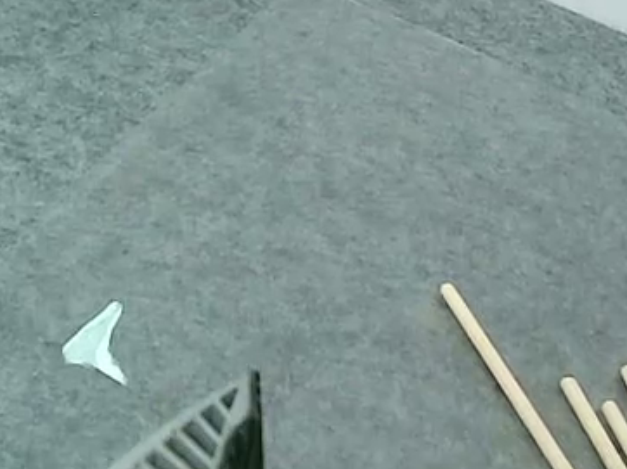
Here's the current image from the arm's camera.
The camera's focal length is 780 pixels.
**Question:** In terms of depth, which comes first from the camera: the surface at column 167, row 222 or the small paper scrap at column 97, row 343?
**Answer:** The small paper scrap at column 97, row 343 is nearer the lens.

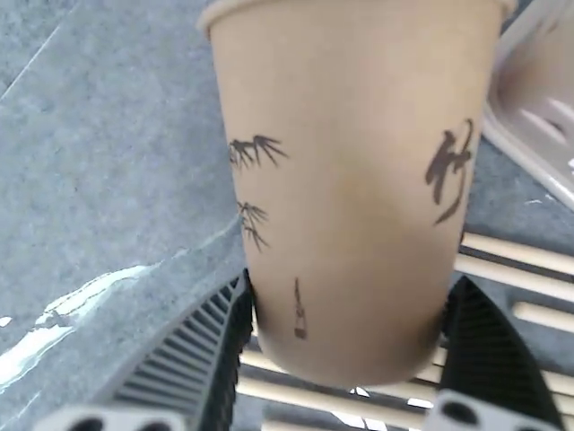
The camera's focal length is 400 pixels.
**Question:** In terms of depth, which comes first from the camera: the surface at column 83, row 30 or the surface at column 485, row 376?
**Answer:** The surface at column 485, row 376 is nearer the lens.

